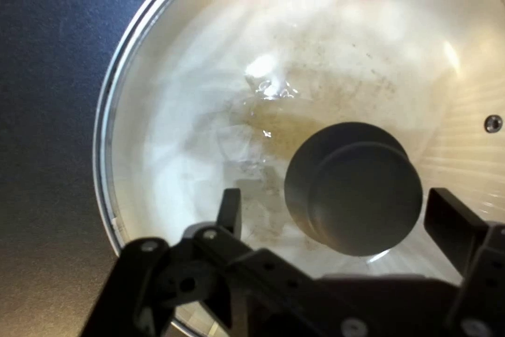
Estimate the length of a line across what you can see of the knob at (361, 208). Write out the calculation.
Real size ≈ 6.2 cm
Opposite edges: (317, 131), (386, 250)
Size in the image = √((386 - 317)² + (250 - 131)²) = 138 px
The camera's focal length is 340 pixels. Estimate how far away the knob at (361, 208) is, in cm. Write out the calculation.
Depth = focal length · real size / size in the image = 340 · 6.2 / 138 = 15.3 cm
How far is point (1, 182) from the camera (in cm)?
25.8
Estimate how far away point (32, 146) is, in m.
0.25
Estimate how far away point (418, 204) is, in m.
0.15
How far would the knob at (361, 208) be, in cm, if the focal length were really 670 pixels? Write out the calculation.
Depth = focal length · real size / size in the image = 670 · 6.2 / 138 = 30.1 cm
